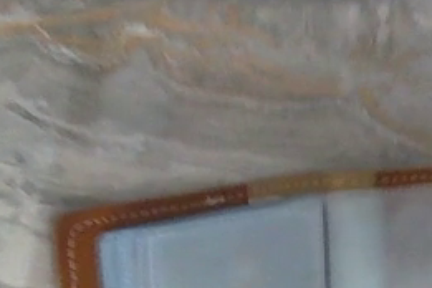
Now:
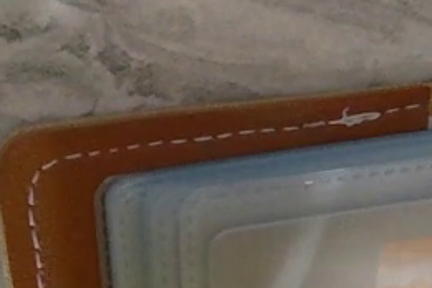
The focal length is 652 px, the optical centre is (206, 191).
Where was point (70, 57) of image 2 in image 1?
[7, 187]
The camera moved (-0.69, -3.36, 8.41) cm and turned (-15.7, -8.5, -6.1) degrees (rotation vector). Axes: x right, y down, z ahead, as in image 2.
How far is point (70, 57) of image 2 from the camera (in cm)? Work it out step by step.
Same point in image 1: (7, 187)
Lens distortion: small
With the camera's turn undone = (7, 187) rotated by (15.7, 8.5, 6.1) degrees = (114, -10)
Parallax in y = -10 - 57 = -67 px
Pixels from centre = -10 - 191 = -201 px
Depth = (focal length * move down - pixels from centre * move ahead) / parallax = (652 * (-3.36) - (-201) * 8.41) / (-67) = (-2190.72 - (-1690.41)) / (-67) = -500.31 / (-67) = 7.5 cm
